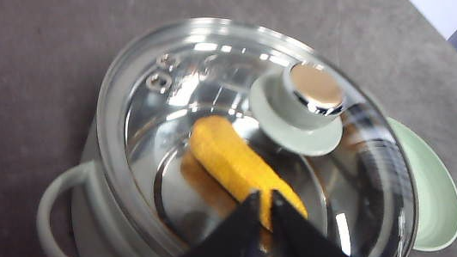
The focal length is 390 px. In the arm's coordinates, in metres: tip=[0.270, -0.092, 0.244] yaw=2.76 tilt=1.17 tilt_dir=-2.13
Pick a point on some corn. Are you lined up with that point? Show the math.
Corn: at (234, 162)
Where the gripper would land if lowered vertically: below the picture
Error right in the picture ≈ 0.031 m
Error up in the picture ≈ 0.141 m
Picture right, in the arm's axes = (cos(yaw), sin(yaw)) = (cos(2.76), sin(2.76)) = (-0.928, 0.372)
Picture up, in the arm's axes = (-sin(yaw), cos(yaw)) = (-0.372, -0.928)
Move = error right × picture right + error up × picture up = 0.031 × (-0.928, 0.372) + 0.141 × (-0.372, -0.928) = (-0.081, -0.119) m
New position = tip + move = (0.270, -0.092) + (-0.081, -0.119) = (0.189, -0.211) m
Length of the move = √((-0.081)² + (-0.119)²) = 0.144 m
Lined up (within 0.02 m)? 0.144 ≥ 0.02, so no
